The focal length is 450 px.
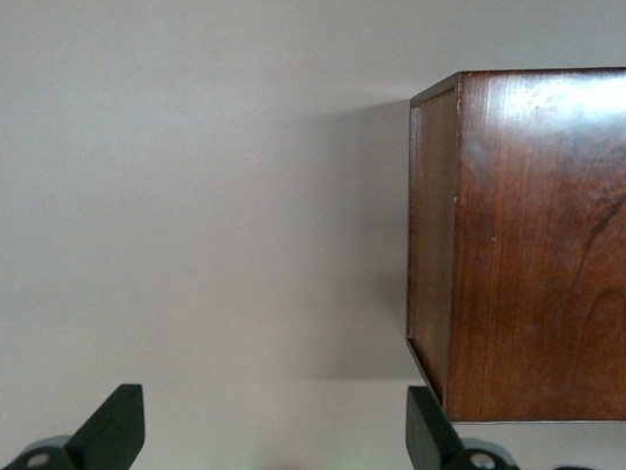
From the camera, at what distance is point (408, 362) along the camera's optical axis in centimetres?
66.8

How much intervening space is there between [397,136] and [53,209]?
1.642 ft

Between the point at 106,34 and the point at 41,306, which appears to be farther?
the point at 41,306

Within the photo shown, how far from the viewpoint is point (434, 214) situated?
490mm

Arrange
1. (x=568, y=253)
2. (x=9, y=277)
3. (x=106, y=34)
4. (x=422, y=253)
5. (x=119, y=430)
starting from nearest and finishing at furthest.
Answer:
(x=119, y=430), (x=568, y=253), (x=422, y=253), (x=106, y=34), (x=9, y=277)

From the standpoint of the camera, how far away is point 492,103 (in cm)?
40.2

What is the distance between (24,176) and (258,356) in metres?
0.427

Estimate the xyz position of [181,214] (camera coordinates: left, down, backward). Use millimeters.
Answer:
(187, -30, -635)

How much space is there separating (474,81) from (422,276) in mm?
246

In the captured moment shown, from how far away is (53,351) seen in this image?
673 millimetres

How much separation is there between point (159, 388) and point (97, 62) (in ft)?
1.580

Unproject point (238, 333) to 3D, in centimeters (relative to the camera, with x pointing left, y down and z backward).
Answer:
(11.1, 14.7, -66.4)

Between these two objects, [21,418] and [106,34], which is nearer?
[106,34]

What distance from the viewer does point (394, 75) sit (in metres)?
0.600

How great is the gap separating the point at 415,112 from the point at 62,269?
0.549m

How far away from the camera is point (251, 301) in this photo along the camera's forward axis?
25.81 inches

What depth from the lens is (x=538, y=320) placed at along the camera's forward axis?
0.435 metres

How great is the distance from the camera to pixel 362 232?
63.6 centimetres

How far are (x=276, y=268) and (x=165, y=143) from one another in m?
0.234

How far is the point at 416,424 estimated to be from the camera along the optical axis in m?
0.143

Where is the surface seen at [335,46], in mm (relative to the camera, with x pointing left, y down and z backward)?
(-29, -249, -595)

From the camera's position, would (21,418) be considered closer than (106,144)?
No

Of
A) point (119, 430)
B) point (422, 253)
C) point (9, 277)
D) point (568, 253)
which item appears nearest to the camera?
point (119, 430)
